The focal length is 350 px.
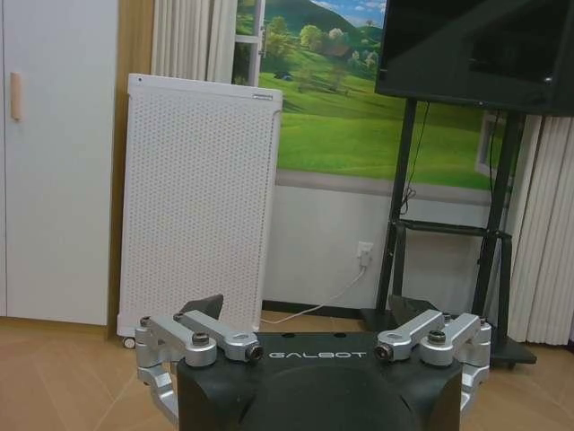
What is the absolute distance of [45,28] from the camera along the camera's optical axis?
1.242 meters

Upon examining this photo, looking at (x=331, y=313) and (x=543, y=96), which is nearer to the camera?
(x=543, y=96)

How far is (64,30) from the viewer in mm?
1245

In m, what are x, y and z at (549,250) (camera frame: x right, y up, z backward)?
(1.298, -0.155, -1.751)

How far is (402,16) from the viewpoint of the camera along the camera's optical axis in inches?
58.19

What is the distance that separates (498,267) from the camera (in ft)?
5.970

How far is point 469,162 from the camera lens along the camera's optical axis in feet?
6.012

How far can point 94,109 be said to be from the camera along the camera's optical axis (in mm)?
1289

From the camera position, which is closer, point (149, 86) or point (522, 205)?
point (149, 86)

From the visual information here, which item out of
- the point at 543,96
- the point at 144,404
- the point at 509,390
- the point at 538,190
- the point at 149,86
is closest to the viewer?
the point at 144,404

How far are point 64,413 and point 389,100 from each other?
5.972 feet

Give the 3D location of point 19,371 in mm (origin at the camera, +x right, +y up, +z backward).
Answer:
(-918, -516, -1183)

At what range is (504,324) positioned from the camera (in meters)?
1.639

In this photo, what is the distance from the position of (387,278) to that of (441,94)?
895 millimetres

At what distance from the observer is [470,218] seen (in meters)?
1.878

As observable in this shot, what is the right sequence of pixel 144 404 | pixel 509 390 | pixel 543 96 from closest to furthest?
pixel 144 404, pixel 509 390, pixel 543 96

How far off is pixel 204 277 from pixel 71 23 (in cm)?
102.8

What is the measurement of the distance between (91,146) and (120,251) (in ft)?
1.393

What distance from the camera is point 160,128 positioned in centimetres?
127.9

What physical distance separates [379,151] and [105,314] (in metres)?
1.472

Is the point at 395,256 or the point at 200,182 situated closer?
the point at 200,182

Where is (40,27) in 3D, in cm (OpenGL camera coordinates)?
(-88.4, 68.0, -124.1)

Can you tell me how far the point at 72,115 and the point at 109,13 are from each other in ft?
1.267
